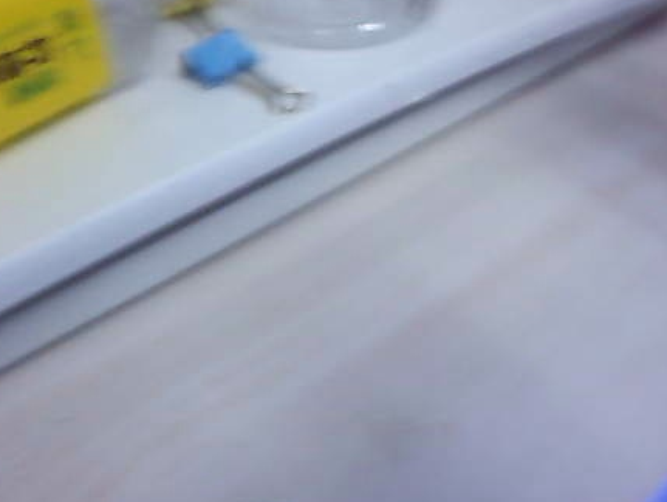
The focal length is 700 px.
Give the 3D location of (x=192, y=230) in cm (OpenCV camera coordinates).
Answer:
(-5.0, -0.7, 24.9)

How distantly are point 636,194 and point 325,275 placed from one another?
5.71 inches

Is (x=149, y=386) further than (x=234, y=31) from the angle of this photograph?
No

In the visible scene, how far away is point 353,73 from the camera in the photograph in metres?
0.27

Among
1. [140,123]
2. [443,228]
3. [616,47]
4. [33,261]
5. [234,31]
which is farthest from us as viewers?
[616,47]

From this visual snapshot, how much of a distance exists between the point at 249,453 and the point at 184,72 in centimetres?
14.3

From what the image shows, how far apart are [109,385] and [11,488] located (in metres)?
0.04

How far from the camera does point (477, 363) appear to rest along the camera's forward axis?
0.804 feet

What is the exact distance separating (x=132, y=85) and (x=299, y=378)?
0.409ft

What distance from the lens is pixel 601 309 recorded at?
0.862ft

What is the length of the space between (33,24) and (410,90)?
137 millimetres

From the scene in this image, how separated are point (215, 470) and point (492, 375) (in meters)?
0.10

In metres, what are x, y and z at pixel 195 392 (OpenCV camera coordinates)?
(-0.046, 0.047, 0.235)

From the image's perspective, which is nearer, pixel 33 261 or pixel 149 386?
pixel 33 261

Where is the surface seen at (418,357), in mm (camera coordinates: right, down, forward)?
(30, 37, 246)

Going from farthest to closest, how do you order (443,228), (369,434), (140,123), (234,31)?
1. (443,228)
2. (234,31)
3. (140,123)
4. (369,434)

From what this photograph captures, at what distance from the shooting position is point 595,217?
0.30 meters

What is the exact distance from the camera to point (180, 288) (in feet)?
0.88

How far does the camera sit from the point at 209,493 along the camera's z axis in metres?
0.21

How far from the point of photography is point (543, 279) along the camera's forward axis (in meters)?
0.27

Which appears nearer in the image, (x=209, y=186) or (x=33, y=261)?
(x=33, y=261)

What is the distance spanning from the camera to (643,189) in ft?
1.02

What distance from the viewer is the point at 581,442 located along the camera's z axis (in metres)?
0.22
